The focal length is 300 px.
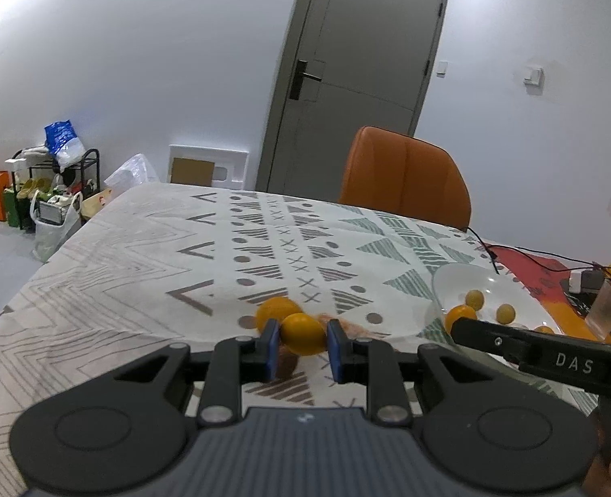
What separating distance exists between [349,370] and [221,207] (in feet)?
1.269

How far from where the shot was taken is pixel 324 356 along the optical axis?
0.235 metres

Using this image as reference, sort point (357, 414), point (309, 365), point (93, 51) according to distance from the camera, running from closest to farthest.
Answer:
point (357, 414) < point (309, 365) < point (93, 51)

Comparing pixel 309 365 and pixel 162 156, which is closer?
pixel 309 365

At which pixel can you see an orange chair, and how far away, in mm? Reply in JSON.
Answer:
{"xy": [404, 175], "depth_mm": 849}

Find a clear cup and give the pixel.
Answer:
(609,308)

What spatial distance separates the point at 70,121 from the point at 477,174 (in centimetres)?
224.3

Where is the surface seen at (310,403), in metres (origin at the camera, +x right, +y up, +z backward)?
(0.004, -0.109, -0.192)

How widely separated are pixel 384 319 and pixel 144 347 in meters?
0.224

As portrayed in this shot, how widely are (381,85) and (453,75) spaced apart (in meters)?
0.433

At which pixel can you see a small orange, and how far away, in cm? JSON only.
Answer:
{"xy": [304, 333], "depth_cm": 14.2}

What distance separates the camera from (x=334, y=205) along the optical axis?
550mm

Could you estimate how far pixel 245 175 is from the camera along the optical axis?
165.7 centimetres

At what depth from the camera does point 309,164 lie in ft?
5.585

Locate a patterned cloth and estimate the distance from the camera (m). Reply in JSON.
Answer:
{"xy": [147, 260], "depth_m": 0.283}

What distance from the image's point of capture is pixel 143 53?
1.210m

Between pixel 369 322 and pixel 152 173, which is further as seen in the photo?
pixel 152 173

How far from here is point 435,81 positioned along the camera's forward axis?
147.1 centimetres

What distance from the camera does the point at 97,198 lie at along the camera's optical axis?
132.2 cm

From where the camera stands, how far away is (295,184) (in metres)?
1.744

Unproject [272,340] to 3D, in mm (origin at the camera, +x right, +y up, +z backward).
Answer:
(-13, -36, -113)

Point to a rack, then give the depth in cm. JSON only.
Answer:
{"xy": [58, 180], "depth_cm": 125.8}

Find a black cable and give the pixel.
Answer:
[525,254]
